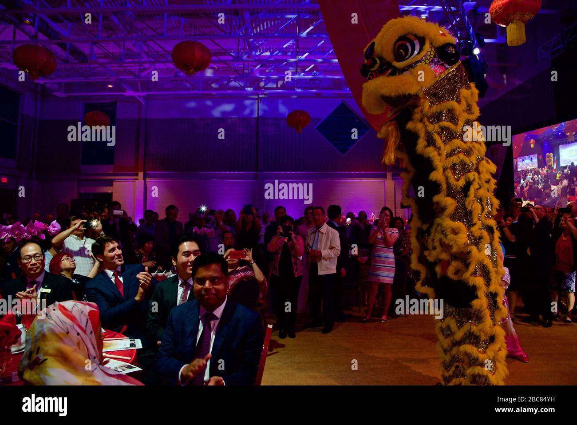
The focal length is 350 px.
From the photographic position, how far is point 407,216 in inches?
445

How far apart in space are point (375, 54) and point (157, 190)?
1062 cm

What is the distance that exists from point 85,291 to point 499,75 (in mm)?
9585

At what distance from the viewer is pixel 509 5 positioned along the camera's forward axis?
3.86m

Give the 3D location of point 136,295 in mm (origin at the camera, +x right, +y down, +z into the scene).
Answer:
(-1079, 584, 2451)

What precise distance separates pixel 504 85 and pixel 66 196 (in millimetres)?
13285

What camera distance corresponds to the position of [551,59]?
6492 millimetres

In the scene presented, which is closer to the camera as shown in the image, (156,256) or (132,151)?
(156,256)

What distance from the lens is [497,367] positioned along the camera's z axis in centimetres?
195

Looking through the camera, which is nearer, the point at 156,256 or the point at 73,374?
the point at 73,374

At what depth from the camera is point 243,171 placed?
37.7 feet

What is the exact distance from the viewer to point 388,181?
37.7ft

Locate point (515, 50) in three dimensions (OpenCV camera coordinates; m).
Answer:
(5.16, -3.68, 7.88)

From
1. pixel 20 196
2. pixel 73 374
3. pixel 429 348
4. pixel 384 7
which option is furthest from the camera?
pixel 20 196

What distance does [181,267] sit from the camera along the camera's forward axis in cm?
235

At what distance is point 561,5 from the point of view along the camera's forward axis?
6.37 m

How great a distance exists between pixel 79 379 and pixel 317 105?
458 inches

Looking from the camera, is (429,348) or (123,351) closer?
(123,351)

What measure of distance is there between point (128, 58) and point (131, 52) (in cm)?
33

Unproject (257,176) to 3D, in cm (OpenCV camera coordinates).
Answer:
(-102, -119, 1146)

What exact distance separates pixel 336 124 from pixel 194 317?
10.9 meters

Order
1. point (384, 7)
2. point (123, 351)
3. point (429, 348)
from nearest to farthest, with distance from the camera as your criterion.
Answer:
point (123, 351), point (384, 7), point (429, 348)
